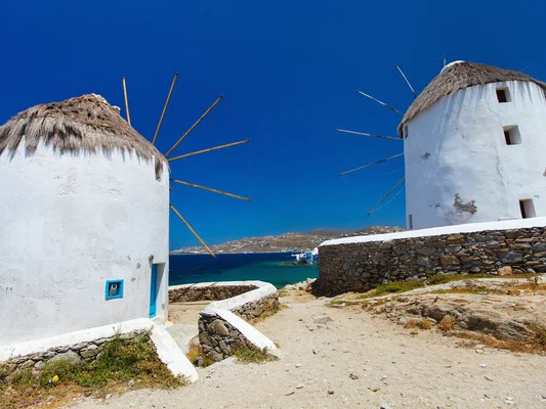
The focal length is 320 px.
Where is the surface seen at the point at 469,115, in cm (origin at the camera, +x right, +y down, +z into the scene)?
(758, -345, 1256)

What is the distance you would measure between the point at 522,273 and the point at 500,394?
5.93 meters

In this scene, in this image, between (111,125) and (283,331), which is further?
(111,125)

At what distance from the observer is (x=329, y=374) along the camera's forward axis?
4.40 m

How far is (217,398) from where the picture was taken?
12.9 ft

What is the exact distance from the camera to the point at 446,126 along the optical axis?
42.6 ft

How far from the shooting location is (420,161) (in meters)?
13.9

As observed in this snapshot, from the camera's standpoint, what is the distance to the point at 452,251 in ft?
30.2

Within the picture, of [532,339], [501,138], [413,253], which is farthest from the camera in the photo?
[501,138]

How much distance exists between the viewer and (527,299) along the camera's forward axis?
5.83 metres

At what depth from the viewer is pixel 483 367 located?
437 cm

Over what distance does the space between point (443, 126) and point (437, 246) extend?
6.03m

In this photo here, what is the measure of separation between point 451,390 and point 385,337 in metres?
2.37

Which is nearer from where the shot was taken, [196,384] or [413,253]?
[196,384]

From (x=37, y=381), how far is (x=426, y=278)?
30.7ft

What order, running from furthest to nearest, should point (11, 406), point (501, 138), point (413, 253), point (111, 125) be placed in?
point (501, 138) → point (413, 253) → point (111, 125) → point (11, 406)

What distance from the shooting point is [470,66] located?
13988 mm

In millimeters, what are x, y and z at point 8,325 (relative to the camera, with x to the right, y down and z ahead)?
(-5599, 2575, 6473)

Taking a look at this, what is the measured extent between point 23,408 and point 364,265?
9.68m

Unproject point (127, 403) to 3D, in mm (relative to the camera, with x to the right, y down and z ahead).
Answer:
(-1874, 2564, 3994)

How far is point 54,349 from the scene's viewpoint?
4.64m

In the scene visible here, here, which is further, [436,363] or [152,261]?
[152,261]

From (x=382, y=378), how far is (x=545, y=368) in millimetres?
2073
